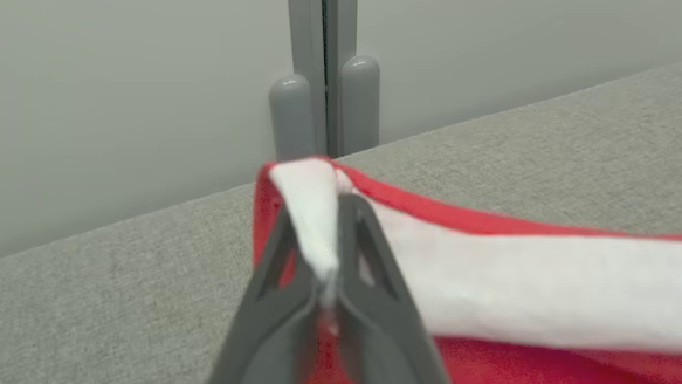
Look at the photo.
Between pixel [576, 4] and pixel [98, 162], the greater distance from the camera belongs to pixel [576, 4].
The depth of pixel [77, 116] is forty-five centimetres.
Straight-line distance, pixel [77, 116] to pixel [98, 162]: five centimetres.
How much farther pixel [247, 18] is than pixel [652, 194] from the camera: twenty-three centimetres.
